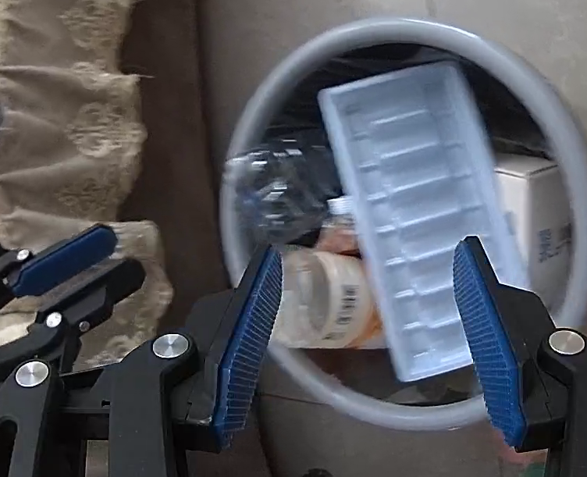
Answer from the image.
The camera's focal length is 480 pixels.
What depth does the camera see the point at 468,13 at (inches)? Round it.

It's 17 in away.

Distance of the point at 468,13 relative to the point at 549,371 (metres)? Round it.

0.45 m or so.

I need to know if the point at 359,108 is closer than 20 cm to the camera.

No

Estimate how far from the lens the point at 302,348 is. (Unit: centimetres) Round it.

The depth is 31 cm.

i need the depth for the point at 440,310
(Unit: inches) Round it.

10 in from the camera.

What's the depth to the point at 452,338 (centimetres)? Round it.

Roughly 25 cm.

